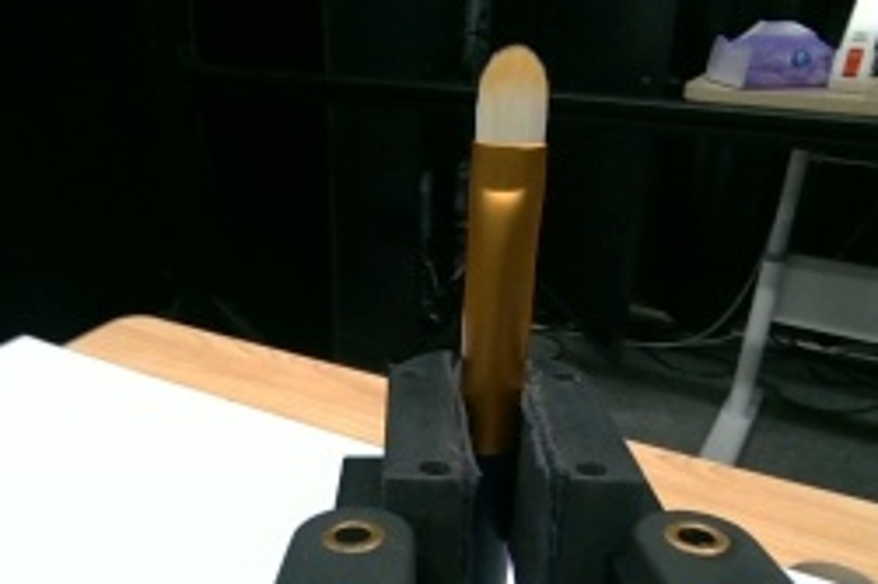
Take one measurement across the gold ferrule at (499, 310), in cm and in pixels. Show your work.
True size ≈ 4.0 cm
Opposite edges: (492, 453), (509, 149)
Size in the image = √((509 − 492)² + (453 − 149)²) = 304 px
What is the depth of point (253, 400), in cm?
51.4
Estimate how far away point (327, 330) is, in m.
1.663
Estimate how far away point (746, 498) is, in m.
0.410
